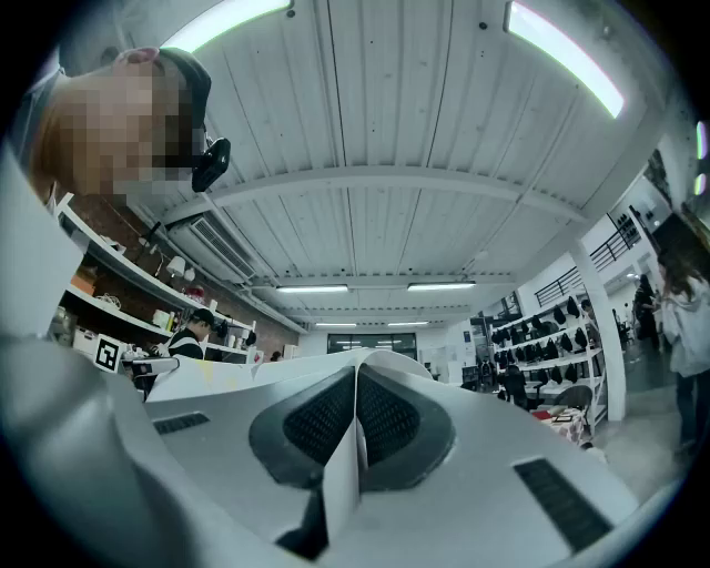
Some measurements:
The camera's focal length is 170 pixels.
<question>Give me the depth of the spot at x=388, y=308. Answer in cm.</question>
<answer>about 467.6 centimeters</answer>
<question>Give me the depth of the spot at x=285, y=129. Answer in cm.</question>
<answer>about 101.6 centimeters</answer>
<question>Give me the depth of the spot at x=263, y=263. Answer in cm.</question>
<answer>about 257.5 centimeters</answer>
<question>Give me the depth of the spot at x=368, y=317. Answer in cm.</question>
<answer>about 464.1 centimeters</answer>
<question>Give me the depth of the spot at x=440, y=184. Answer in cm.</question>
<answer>about 129.4 centimeters</answer>
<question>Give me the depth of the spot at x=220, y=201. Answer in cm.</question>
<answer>about 136.5 centimeters</answer>
